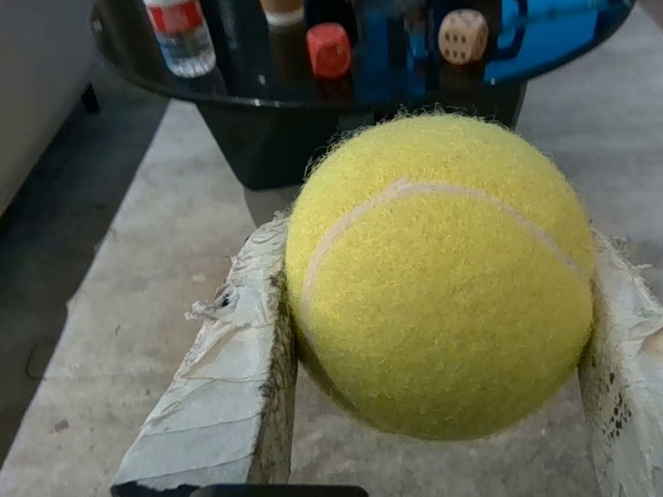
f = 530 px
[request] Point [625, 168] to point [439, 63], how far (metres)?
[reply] 0.702 metres
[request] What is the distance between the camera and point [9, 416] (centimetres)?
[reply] 91.5 centimetres
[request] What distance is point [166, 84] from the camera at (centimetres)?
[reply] 72.8 centimetres
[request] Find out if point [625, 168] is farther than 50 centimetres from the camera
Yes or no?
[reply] Yes
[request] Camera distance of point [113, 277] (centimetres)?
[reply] 111.2 centimetres
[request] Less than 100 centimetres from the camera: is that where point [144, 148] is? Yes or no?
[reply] No
